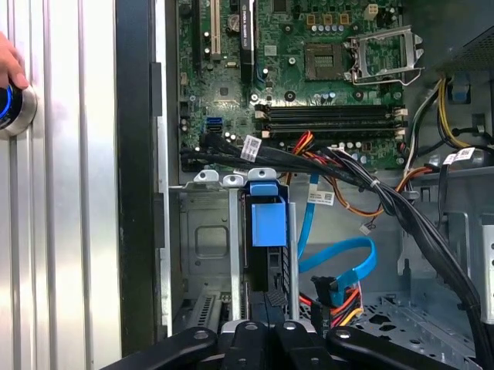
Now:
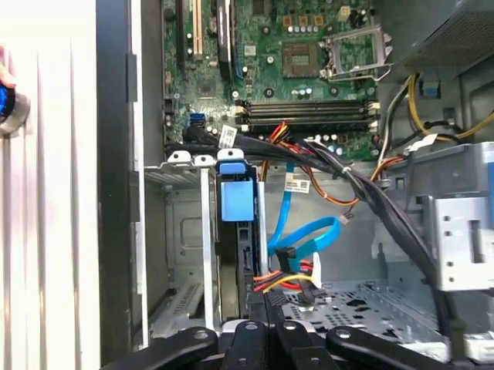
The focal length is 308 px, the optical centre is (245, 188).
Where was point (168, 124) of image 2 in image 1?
[184, 128]
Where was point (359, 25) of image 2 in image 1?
[386, 24]
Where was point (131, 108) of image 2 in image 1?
[155, 123]
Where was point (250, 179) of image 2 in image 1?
[282, 200]
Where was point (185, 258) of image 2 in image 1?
[200, 268]
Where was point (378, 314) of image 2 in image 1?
[405, 335]
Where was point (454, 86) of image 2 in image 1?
[484, 91]
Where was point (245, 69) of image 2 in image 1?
[265, 71]
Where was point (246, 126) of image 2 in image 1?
[267, 133]
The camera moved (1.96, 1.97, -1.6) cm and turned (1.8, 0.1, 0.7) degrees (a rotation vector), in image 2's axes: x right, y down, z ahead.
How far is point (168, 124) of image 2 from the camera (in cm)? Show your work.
Match in image 1: (184, 128)
Lens distortion: small
Corrected for the turn = (184, 128) rotated by (-1.8, -0.1, -0.7) degrees = (183, 139)
Shift in x = 183 - 168 = 15 px
Pixels from centre = 183 - 245 = -62 px
Depth = (focal length * move right - pixels from centre * move ahead) / shift = (308 * 1.96 - (-62) * (-1.6)) / 15 = (603.68 - 99.2) / 15 = 504.48 / 15 = 33.6 cm
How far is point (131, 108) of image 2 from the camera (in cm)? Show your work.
Match in image 1: (155, 123)
Lens distortion: small
Corrected for the turn = (155, 123) rotated by (-1.8, -0.1, -0.7) degrees = (154, 134)
Shift in y = 134 - 108 = 26 px
Pixels from centre = 134 - 188 = -54 px
Depth = (focal length * move down - pixels from centre * move ahead) / shift = (308 * 1.97 - (-54) * (-1.6)) / 26 = (606.76 - 86.4) / 26 = 520.36 / 26 = 20.0 cm
